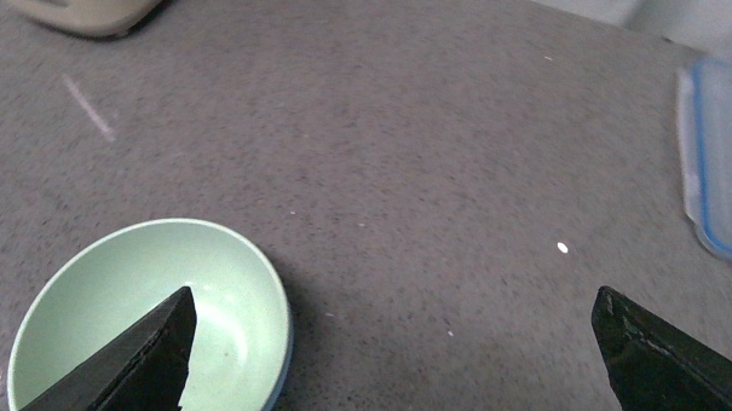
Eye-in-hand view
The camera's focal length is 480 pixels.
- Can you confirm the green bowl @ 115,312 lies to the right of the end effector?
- no
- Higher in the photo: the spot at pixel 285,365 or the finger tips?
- the finger tips
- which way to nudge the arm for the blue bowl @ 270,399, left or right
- left
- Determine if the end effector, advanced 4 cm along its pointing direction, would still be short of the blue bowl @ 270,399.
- yes
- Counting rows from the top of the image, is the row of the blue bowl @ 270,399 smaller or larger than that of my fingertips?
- larger
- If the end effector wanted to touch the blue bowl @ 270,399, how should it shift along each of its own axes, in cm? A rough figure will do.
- 4 cm to the left, 13 cm down, 7 cm forward
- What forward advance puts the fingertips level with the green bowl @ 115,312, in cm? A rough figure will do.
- 14 cm
